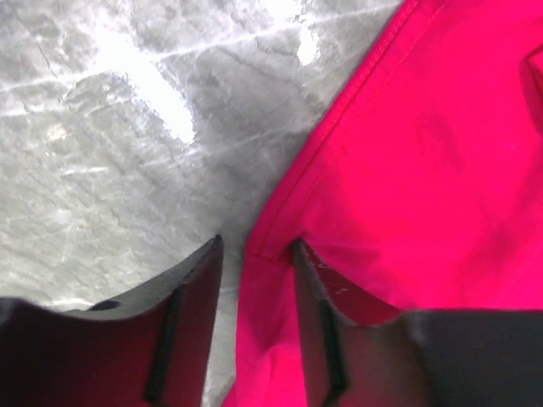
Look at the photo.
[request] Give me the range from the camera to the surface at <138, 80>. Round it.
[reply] 12 cm or so.
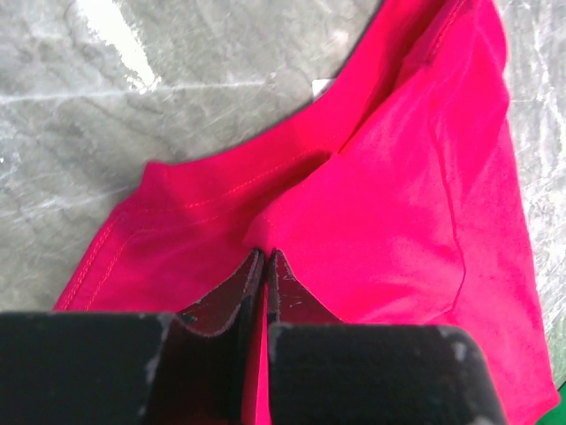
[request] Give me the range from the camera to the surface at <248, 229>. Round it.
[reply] 16 cm or so.
